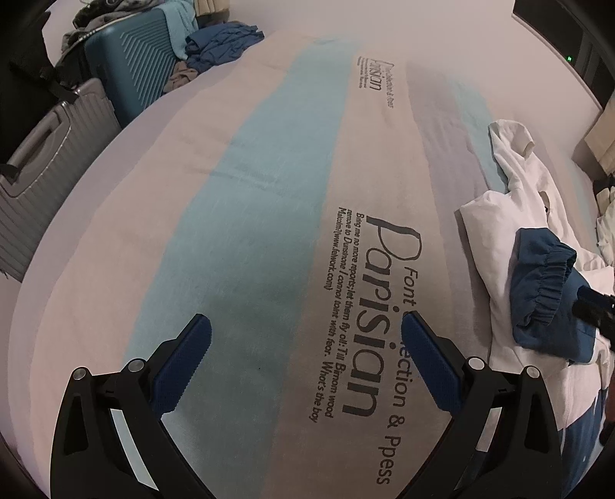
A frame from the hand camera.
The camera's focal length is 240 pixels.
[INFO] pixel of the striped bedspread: 268,172
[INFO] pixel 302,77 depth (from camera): 399 millimetres.
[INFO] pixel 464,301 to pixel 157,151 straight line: 439 millimetres.
